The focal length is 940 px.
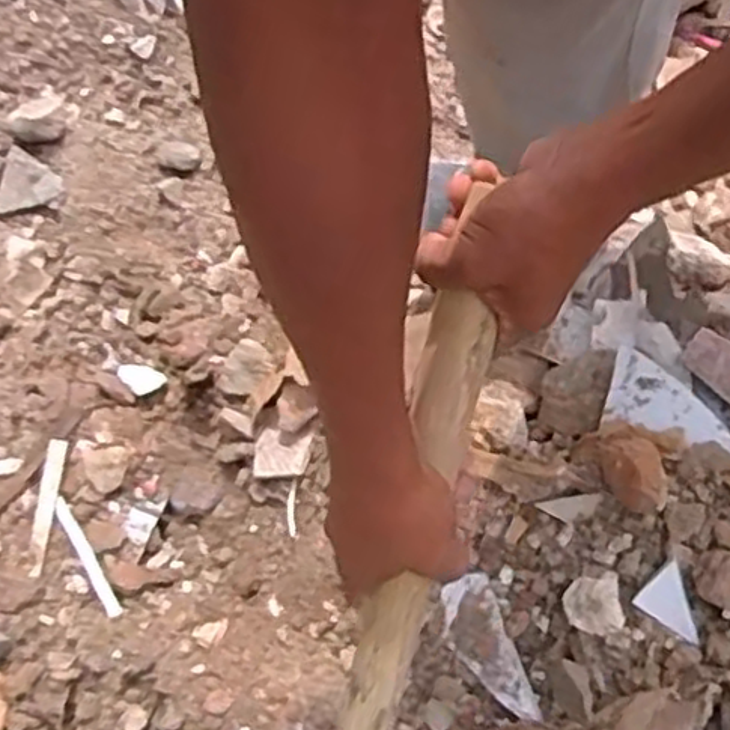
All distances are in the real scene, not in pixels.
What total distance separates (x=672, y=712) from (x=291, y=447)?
377 mm

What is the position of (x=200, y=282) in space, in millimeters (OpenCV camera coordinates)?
(-160, -82, 938)

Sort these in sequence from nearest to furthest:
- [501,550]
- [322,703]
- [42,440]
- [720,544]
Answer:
1. [720,544]
2. [501,550]
3. [322,703]
4. [42,440]

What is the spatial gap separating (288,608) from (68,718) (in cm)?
19.1

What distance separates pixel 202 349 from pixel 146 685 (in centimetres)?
29.5

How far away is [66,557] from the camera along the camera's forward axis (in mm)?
838

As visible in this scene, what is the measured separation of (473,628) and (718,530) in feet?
0.665

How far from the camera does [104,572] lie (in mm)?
844

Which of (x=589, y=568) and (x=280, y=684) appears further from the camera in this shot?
(x=280, y=684)

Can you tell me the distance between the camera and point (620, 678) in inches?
26.01

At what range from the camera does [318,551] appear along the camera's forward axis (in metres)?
0.810

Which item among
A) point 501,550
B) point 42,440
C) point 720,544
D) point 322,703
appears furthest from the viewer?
point 42,440

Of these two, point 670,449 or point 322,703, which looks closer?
point 670,449

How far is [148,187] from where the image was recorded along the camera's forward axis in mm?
941

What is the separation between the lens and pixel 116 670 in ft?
2.646

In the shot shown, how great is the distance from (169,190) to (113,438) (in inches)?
9.72

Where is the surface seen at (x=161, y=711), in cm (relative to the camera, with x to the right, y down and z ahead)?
(-16.7, 28.8, 80.8)

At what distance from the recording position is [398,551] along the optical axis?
47.6cm

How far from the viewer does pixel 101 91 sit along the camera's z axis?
0.941 meters

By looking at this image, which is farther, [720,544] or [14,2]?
[14,2]

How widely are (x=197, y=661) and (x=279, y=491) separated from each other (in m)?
0.157

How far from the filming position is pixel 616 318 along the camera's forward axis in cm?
70.4

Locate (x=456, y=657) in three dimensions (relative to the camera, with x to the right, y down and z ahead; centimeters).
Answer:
(7.2, 22.7, 73.1)
